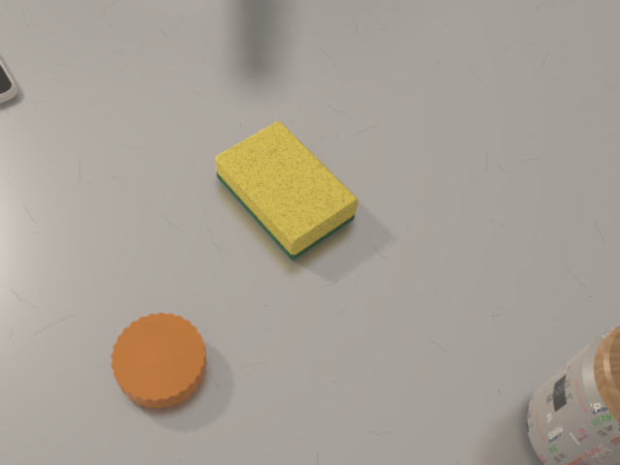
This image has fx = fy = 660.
Of the pair the sponge @ (286, 189) and the cap @ (159, 360), the one farther out is the sponge.
The actual distance between the cap @ (159, 360) and the sponge @ (286, 189) is close to 15 cm.
The camera sees the spot at (575, 285) at a depth of 47 cm.
